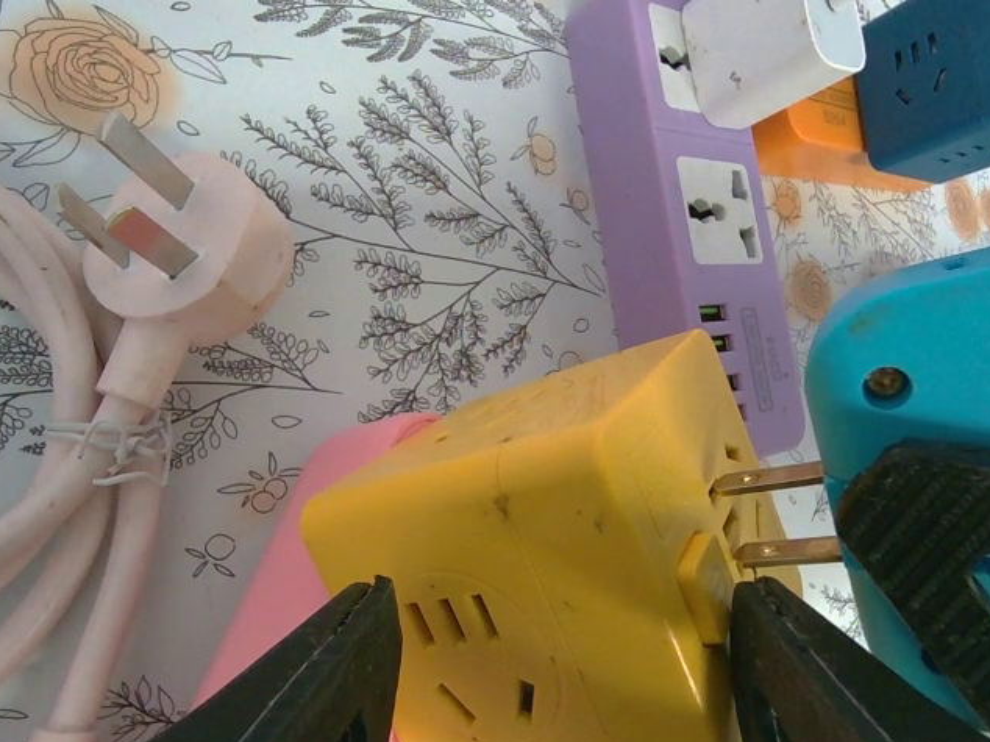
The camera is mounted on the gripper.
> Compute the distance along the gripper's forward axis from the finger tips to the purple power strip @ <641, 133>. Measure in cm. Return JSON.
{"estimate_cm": 14.4}
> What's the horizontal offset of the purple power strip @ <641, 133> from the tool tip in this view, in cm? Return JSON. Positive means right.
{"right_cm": 2.4}
